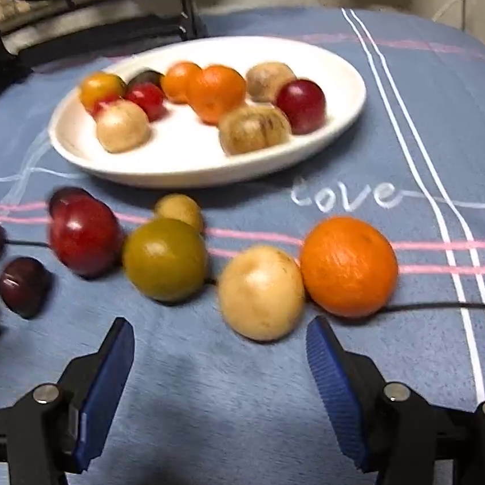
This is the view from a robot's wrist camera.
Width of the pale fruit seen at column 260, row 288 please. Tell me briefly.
35 mm or so.
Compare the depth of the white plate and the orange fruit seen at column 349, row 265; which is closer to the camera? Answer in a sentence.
It's the orange fruit.
